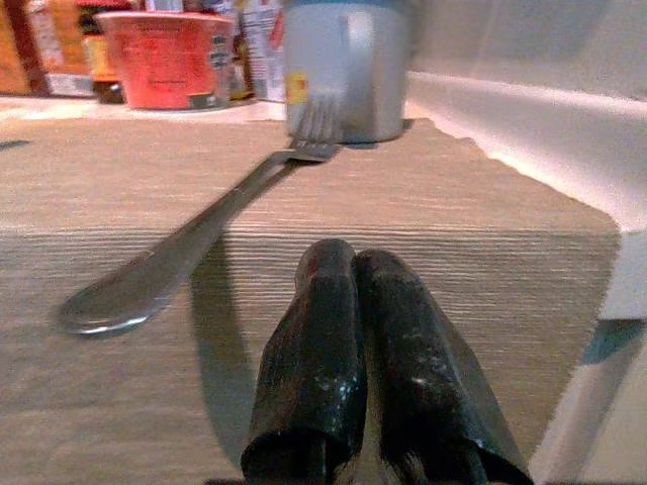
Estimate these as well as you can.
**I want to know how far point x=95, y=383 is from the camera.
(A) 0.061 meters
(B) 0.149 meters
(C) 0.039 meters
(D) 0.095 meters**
B

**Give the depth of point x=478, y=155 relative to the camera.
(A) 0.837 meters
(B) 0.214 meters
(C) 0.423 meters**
B

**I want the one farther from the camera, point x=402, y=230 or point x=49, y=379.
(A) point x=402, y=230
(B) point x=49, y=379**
B

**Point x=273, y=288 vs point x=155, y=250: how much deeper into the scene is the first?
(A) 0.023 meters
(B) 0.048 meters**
A

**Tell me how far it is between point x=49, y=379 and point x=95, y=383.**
0.016 meters

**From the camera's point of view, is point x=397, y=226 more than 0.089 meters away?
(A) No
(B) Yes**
B

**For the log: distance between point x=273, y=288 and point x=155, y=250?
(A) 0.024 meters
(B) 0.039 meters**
B

